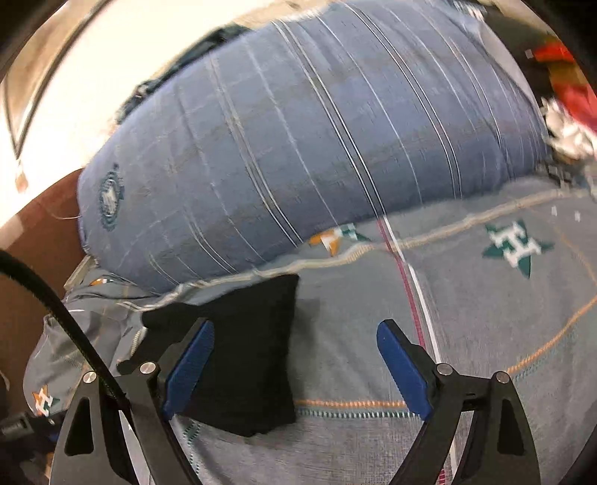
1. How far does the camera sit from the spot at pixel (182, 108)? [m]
0.343
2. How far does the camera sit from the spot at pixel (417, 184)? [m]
0.325
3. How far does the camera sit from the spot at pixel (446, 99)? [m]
0.255
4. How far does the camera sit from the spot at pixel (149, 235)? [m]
0.442
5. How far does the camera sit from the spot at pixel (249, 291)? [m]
0.252
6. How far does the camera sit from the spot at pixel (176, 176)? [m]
0.388
